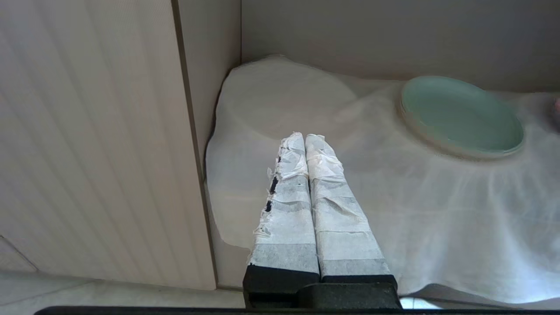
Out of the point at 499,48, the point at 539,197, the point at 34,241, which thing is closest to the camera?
the point at 539,197

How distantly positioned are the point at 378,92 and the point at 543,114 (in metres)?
0.29

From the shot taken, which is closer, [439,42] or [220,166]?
[220,166]

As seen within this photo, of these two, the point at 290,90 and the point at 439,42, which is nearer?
the point at 290,90

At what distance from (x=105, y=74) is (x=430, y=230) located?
1.538ft

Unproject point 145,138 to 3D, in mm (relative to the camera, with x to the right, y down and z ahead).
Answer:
(-163, -27, 340)

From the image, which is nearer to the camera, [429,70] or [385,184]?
[385,184]

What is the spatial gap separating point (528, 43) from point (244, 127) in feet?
2.04

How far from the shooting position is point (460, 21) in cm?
56.8

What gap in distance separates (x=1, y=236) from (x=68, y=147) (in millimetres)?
326

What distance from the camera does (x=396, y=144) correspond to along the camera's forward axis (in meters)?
0.44

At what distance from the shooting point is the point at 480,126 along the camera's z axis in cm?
48.1

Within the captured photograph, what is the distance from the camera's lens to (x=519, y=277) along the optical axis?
1.370 feet

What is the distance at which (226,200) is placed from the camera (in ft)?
1.41

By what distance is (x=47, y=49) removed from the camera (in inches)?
10.68

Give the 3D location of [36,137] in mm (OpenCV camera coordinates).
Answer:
(-302, -29, 347)

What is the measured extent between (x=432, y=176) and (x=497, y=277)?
182 millimetres

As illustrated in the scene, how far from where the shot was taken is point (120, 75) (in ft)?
0.94

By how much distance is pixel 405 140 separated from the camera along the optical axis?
44.0 cm

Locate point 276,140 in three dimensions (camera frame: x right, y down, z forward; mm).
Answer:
(-7, -30, 404)

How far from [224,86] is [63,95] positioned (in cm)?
22.1

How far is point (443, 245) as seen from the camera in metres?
0.43

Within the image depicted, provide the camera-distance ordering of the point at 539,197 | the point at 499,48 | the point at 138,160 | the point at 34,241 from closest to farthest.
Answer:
the point at 138,160 < the point at 539,197 < the point at 34,241 < the point at 499,48
